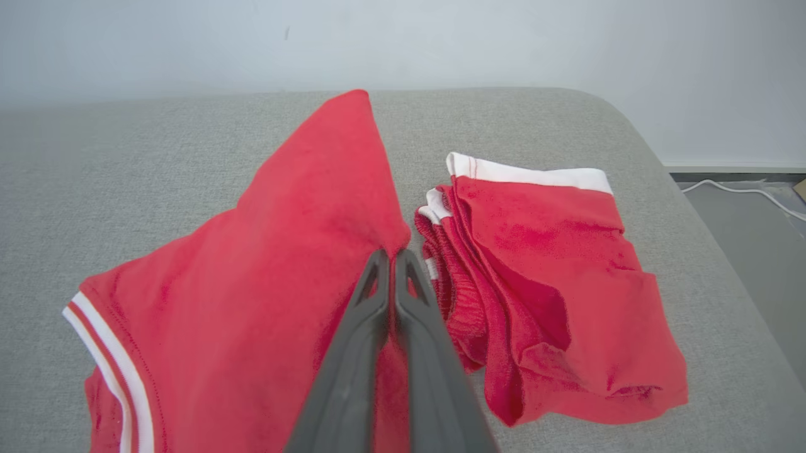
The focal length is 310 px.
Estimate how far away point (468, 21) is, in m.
0.43
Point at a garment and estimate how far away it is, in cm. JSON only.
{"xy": [550, 296], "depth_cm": 15.7}
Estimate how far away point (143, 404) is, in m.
0.16
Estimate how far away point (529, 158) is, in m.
0.30
